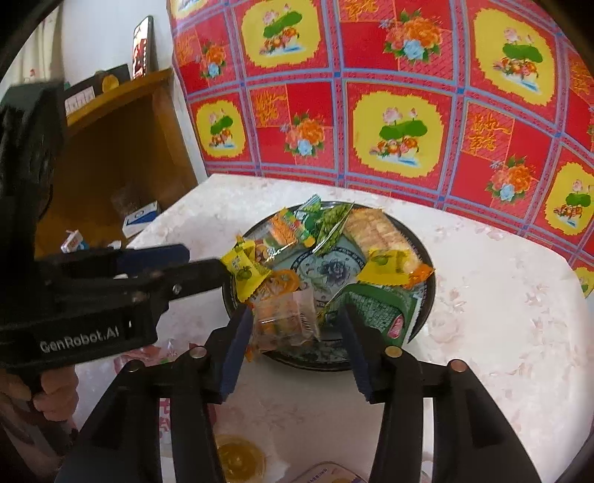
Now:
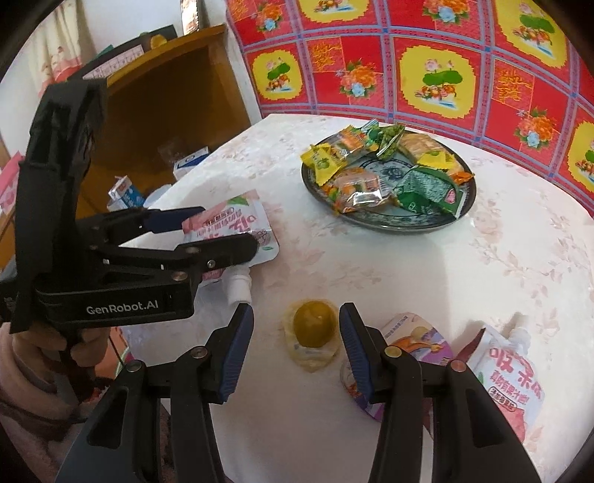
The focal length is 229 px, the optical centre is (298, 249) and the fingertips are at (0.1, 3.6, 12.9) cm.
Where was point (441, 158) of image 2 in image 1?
[391, 267]
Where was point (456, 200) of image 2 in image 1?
[403, 327]
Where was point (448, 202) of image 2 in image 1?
[392, 336]
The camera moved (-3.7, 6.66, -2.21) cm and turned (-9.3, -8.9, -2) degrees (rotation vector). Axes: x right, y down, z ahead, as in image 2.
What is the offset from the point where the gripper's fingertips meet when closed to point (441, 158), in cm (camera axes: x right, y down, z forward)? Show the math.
Same point in image 1: (391, 267)
Lens distortion: too large to triangulate
Depth ≈ 14.7 cm
Right of the camera ≈ 11.6 cm
Down from the camera ≈ -7.3 cm
From the fingertips = (right, down, depth) - fingertips = (11.6, -7.3, 14.7) - (0.1, 3.6, 12.9) = (11.5, -10.9, 1.8) cm
Between the fingers? no
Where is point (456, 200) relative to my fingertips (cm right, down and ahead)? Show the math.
Same point in image 1: (403, 327)
Lens distortion: too large to triangulate
Depth ≈ 13.7 cm
Right of the camera ≈ 11.7 cm
Down from the camera ≈ -3.6 cm
From the fingertips = (right, down, depth) - fingertips = (11.7, -3.6, 13.7) - (0.1, 3.6, 12.9) = (11.6, -7.2, 0.8) cm
Between the fingers? no
